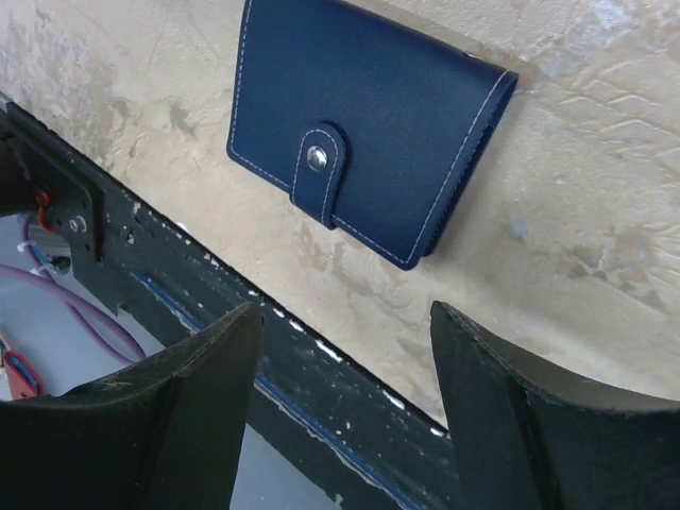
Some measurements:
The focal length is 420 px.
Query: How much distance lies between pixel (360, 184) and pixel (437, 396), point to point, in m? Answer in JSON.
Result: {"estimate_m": 0.110}
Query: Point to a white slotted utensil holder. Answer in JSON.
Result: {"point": null}
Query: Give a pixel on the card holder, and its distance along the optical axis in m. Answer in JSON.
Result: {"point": [372, 118], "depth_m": 0.146}
